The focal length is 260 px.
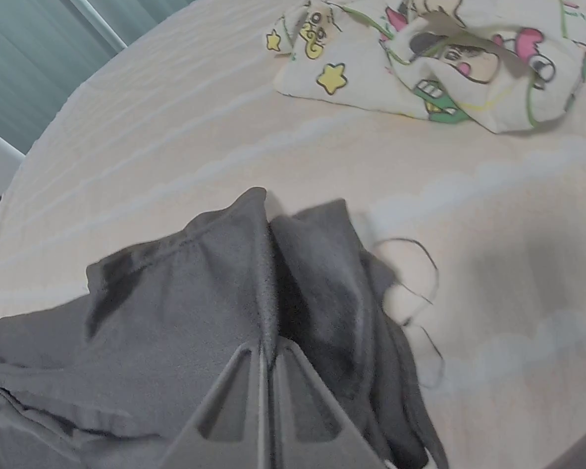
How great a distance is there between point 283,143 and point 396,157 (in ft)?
0.25

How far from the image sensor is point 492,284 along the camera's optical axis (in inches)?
3.81

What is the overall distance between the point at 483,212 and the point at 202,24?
63.2cm

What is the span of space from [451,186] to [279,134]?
0.385 feet

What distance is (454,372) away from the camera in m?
0.09

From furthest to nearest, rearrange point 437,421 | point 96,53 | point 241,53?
point 96,53 > point 241,53 > point 437,421

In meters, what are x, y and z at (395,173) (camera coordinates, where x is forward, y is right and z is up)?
(0.133, 0.056, 0.032)

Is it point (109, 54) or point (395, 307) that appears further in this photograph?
point (109, 54)

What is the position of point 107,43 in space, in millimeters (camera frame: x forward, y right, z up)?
(1010, -1061, 1101)

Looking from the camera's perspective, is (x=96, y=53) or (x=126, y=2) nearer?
(x=126, y=2)

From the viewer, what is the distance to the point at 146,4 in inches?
35.07

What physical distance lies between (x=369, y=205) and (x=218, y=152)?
0.13m

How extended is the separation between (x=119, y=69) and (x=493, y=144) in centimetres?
94.9

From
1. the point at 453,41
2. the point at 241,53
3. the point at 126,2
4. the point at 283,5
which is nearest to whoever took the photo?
the point at 453,41

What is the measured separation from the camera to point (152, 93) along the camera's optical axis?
1.077ft

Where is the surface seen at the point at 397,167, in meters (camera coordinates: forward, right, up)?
(0.134, 0.058, 0.036)

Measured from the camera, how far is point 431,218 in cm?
11.7

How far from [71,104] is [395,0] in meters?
1.22

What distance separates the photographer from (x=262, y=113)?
19.5cm

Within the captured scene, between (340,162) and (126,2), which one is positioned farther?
(126,2)

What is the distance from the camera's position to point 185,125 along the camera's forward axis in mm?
236

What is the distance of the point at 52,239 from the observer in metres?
0.26

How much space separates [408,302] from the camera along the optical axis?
0.11 meters
